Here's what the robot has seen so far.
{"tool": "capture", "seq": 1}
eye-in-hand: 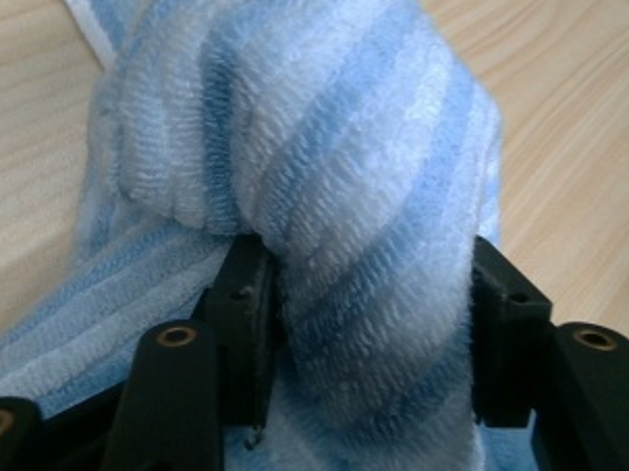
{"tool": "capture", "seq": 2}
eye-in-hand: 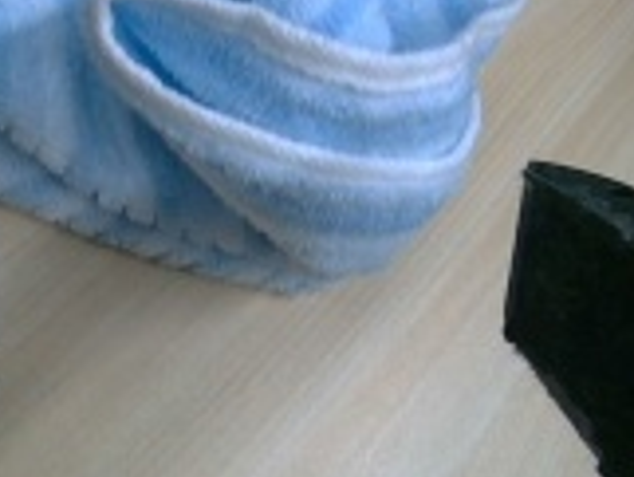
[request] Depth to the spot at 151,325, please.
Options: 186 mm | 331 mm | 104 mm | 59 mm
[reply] 186 mm
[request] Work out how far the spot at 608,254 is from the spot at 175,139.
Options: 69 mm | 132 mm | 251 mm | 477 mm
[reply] 69 mm
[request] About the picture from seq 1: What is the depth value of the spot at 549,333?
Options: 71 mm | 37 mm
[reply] 71 mm
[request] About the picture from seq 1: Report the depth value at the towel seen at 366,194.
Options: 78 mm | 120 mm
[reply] 78 mm
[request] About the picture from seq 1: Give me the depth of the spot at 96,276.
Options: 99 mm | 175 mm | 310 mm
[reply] 99 mm
